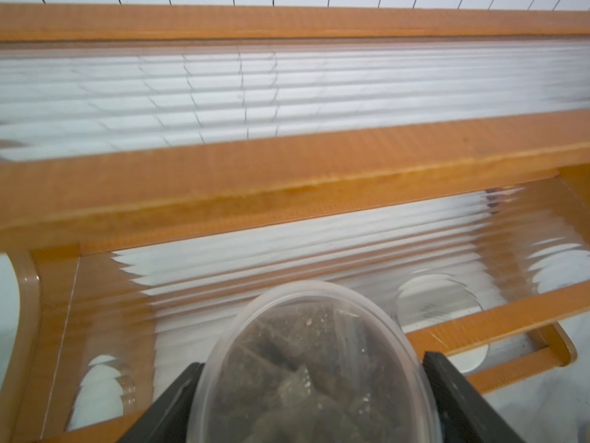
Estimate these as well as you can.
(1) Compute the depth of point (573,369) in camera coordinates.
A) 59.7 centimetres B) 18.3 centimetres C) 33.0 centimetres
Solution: C
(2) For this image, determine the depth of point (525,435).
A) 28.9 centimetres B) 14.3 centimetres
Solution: A
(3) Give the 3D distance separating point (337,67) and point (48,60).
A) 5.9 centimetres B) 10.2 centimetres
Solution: B
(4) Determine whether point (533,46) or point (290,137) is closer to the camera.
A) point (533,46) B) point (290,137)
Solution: B
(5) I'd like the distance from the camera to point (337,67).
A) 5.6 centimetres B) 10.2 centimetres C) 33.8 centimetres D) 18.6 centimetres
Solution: B
